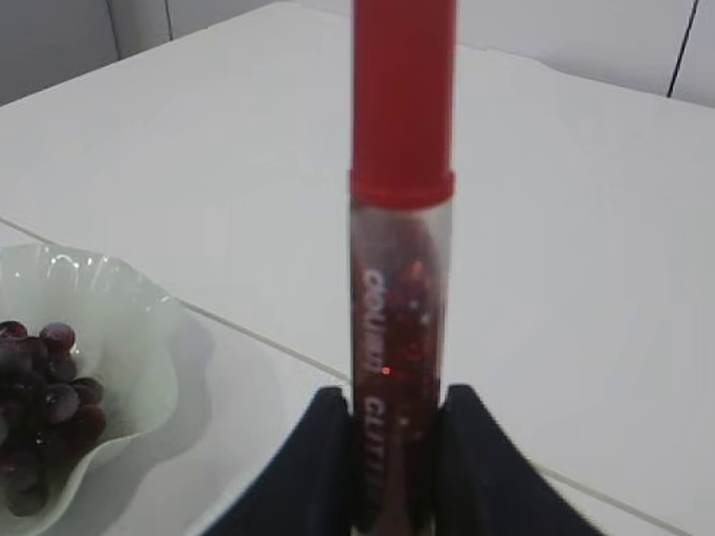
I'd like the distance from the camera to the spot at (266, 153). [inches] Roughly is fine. Approximately 27 inches.
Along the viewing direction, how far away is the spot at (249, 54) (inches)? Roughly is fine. Approximately 35 inches.
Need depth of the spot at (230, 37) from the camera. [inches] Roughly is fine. Approximately 37 inches.
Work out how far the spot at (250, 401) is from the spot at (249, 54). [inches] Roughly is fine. Approximately 23 inches.
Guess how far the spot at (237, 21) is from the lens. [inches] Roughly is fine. Approximately 39 inches.
